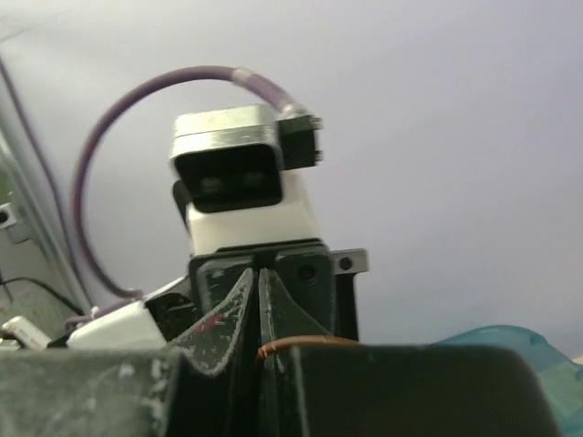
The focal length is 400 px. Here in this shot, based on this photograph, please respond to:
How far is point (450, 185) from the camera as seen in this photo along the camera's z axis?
670 millimetres

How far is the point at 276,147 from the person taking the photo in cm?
15.0

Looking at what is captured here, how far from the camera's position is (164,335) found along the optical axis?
1.011ft

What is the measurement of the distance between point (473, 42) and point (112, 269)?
27.82 inches

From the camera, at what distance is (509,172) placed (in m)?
0.669

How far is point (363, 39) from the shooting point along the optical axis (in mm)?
630

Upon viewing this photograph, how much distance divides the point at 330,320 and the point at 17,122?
2.302ft

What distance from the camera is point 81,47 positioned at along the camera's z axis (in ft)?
2.028

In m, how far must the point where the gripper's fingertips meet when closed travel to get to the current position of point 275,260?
0.010

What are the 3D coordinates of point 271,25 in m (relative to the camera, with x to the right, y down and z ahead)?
(-0.032, -0.305, 0.623)

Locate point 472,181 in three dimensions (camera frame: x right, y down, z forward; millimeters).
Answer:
(300, -61, 670)

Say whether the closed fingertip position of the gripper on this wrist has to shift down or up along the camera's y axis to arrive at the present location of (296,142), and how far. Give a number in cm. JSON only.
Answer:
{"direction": "up", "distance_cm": 5.2}

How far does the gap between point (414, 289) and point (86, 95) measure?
644mm

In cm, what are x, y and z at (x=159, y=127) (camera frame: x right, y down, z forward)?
(-21.8, -15.1, 64.0)

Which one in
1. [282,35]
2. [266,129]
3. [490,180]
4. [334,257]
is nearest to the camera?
[266,129]

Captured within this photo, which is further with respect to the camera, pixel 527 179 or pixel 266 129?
pixel 527 179

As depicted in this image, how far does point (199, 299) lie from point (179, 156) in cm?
5.9

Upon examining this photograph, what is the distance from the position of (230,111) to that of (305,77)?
20.27 inches

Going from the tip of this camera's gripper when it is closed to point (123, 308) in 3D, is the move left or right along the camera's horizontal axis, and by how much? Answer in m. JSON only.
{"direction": "left", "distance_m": 0.140}

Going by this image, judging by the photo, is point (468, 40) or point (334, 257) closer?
point (334, 257)

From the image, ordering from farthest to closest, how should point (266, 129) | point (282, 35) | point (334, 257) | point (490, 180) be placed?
point (490, 180) > point (282, 35) > point (334, 257) > point (266, 129)

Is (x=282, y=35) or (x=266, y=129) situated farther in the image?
(x=282, y=35)

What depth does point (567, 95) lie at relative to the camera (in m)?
0.653

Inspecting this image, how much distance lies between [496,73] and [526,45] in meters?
0.061

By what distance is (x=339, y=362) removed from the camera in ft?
0.110

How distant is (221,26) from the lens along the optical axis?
0.620m

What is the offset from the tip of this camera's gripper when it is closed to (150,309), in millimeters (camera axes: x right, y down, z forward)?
(-102, 51, 162)
